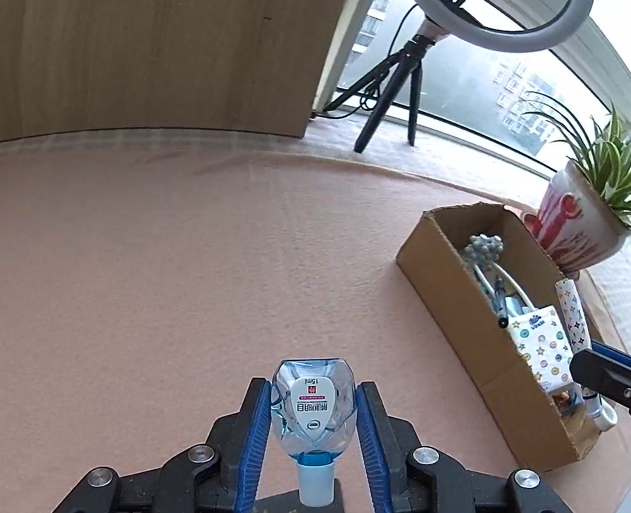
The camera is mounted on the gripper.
* **the eye-drop bottle located at (x=313, y=409) z distance from camera:** 10.4 cm
* **3D distance between the eye-drop bottle located at (x=313, y=409) and the pink cloth located at (x=89, y=281):** 22.4 cm
* **the point at (x=368, y=138) vs the pink cloth located at (x=89, y=281) nearer:** the pink cloth located at (x=89, y=281)
* **the point at (x=137, y=476) camera range:** 6.5 cm
